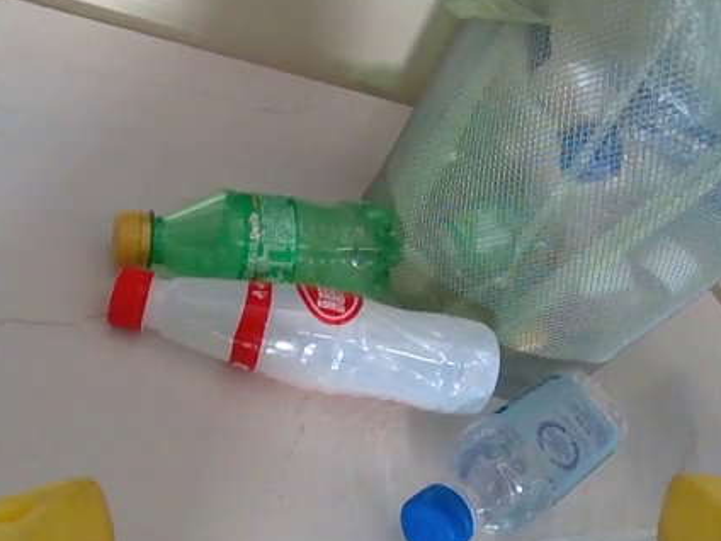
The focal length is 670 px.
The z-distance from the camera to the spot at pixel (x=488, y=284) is 38.8 cm.
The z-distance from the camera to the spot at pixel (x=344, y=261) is 38.3 cm.
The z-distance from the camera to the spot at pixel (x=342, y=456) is 35.1 cm.
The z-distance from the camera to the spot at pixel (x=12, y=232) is 34.7 cm.
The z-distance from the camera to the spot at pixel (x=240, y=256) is 35.2 cm.
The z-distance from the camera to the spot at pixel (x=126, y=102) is 46.3 cm.
